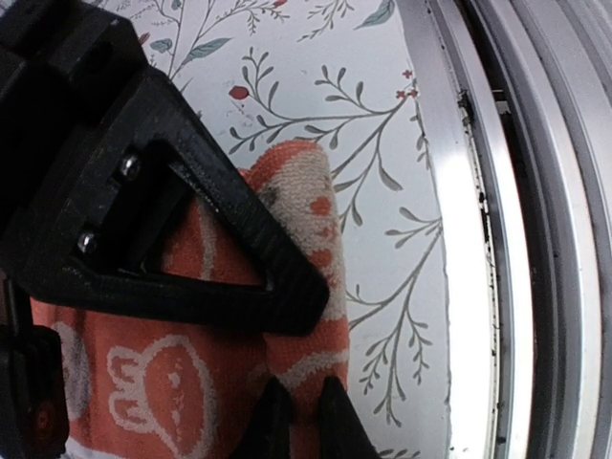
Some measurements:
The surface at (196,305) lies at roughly 3.0 inches from the camera.
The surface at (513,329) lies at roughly 4.0 inches from the camera.
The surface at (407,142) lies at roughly 4.4 inches from the camera.
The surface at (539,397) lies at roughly 3.7 inches from the camera.
